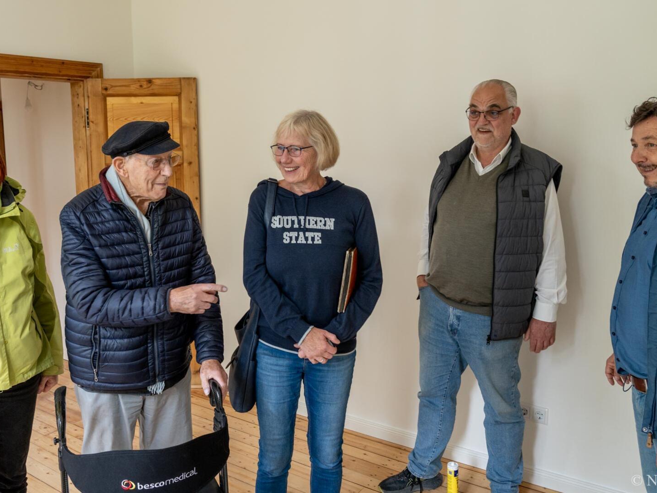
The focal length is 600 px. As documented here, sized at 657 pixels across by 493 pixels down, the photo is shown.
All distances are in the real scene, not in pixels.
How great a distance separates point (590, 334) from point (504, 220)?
77 cm

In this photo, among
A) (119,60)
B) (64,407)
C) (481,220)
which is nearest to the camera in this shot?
(64,407)

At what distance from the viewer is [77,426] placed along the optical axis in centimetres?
364

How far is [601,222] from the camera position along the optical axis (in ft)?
9.20

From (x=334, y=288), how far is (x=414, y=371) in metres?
1.40

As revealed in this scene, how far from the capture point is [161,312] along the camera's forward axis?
1.80m

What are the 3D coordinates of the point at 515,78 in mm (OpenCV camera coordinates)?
(887, -799, 2932)

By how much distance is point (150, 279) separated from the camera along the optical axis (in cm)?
196

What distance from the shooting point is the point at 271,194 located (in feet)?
7.28

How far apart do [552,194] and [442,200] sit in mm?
455

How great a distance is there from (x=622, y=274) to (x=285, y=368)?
1.18 meters

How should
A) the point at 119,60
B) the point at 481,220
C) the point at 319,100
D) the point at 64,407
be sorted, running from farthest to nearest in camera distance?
1. the point at 119,60
2. the point at 319,100
3. the point at 481,220
4. the point at 64,407

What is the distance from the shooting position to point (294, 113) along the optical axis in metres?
2.23

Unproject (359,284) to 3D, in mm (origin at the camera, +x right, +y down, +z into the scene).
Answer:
(114, 143, 2270)

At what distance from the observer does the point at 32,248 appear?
213 centimetres

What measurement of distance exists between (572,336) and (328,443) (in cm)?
136

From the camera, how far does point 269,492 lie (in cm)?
229

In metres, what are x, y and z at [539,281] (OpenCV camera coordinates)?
(0.91, 0.15, 2.66)

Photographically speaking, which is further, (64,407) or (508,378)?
(508,378)

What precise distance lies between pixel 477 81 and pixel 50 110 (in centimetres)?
346

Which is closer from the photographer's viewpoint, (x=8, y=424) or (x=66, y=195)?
(x=8, y=424)

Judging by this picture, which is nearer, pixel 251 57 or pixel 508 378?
pixel 508 378

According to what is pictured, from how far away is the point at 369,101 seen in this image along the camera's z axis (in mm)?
3370
